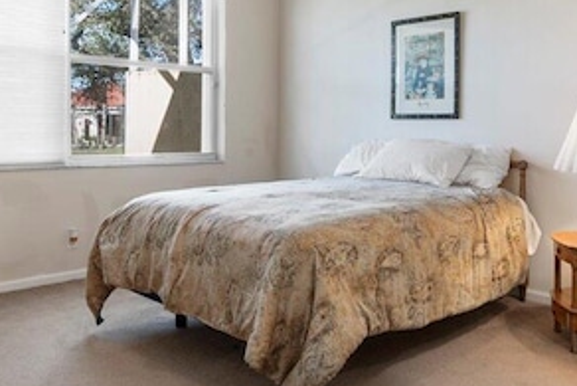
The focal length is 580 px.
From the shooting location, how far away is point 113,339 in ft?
9.71

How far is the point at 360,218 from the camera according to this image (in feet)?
7.85

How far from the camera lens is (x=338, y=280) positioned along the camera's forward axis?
2.16 m

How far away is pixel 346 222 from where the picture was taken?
2.33 metres

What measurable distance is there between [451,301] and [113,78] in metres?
2.89

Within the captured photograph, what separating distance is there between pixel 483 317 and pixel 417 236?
0.97 meters

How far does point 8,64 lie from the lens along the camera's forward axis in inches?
147

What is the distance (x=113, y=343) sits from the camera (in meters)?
2.91

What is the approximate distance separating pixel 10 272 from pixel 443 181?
271cm

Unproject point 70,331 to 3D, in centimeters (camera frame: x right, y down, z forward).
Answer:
(-108, 68, 309)

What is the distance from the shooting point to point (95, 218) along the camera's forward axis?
4.17 m

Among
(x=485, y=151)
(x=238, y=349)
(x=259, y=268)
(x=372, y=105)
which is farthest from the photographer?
(x=372, y=105)

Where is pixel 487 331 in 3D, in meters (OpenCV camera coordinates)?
(1.02, 0.69, 2.96)

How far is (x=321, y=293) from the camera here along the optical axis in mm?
2105

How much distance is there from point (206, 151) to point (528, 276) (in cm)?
268

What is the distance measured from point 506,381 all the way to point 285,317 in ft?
3.22

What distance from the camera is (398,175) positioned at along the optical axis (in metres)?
3.51

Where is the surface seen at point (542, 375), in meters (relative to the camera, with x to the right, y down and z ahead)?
(1.06, 0.75, 2.43)

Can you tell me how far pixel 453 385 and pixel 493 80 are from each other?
1994 mm

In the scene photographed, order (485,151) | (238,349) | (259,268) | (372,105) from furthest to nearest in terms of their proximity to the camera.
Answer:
(372,105) > (485,151) > (238,349) > (259,268)

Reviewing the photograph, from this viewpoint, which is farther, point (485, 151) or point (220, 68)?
point (220, 68)

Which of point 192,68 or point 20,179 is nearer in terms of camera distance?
point 20,179

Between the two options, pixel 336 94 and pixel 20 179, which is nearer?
pixel 20 179
